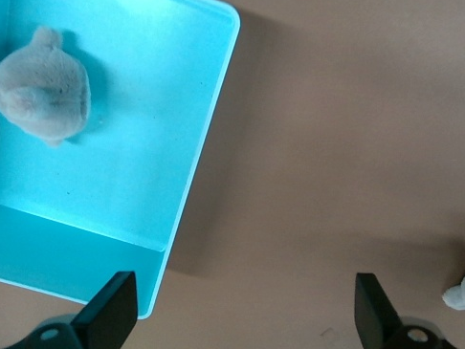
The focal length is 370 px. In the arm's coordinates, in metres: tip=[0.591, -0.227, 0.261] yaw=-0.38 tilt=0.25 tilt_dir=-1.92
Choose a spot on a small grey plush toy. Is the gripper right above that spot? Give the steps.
Small grey plush toy: pixel (39, 92)
Where the gripper would land: (257, 131)
Error right in the image ≈ -0.183 m
Error up in the image ≈ 0.062 m
Image right, in the arm's axes = (cos(yaw), sin(yaw)) = (cos(-0.38), sin(-0.38)) = (0.929, -0.371)
Image up, in the arm's axes = (-sin(yaw), cos(yaw)) = (0.371, 0.929)
Move = error right × image right + error up × image up = -0.183 × (0.929, -0.371) + 0.062 × (0.371, 0.929) = (-0.147, 0.125) m
New position = tip + move = (0.591, -0.227) + (-0.147, 0.125) = (0.444, -0.102) m
Distance to move = √((-0.147)² + 0.125²) = 0.193 m
Lined up (within 0.02 m)? 0.193 ≥ 0.02, so no
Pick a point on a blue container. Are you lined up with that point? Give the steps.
Blue container: pixel (56, 219)
Where the gripper would land: (257, 131)
Error right in the image ≈ -0.251 m
Error up in the image ≈ -0.110 m
Image right, in the arm's axes = (cos(yaw), sin(yaw)) = (cos(-0.38), sin(-0.38)) = (0.929, -0.371)
Image up, in the arm's axes = (-sin(yaw), cos(yaw)) = (0.371, 0.929)
Move = error right × image right + error up × image up = -0.251 × (0.929, -0.371) + (-0.110) × (0.371, 0.929) = (-0.274, -0.009) m
New position = tip + move = (0.591, -0.227) + (-0.274, -0.009) = (0.317, -0.236) m
Distance to move = √((-0.274)² + (-0.009)²) = 0.274 m
Lined up (within 0.02 m)? 0.274 ≥ 0.02, so no
